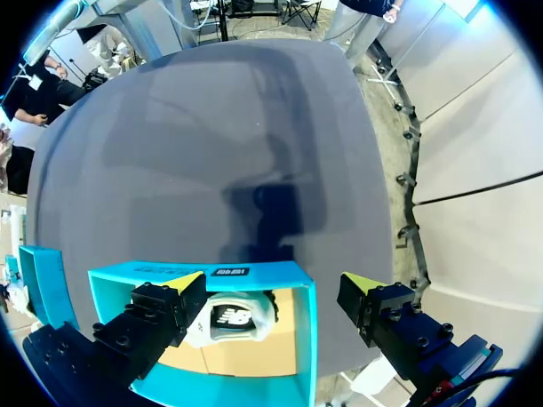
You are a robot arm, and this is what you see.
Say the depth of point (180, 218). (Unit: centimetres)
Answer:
About 34.9 centimetres
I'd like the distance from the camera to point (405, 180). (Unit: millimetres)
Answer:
About 1142 millimetres
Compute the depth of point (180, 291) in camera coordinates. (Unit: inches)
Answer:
About 3.0 inches
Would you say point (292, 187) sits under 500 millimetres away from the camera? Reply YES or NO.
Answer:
YES
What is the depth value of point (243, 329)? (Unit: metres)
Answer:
About 0.254 metres
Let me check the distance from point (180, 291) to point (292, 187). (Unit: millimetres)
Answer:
About 313 millimetres
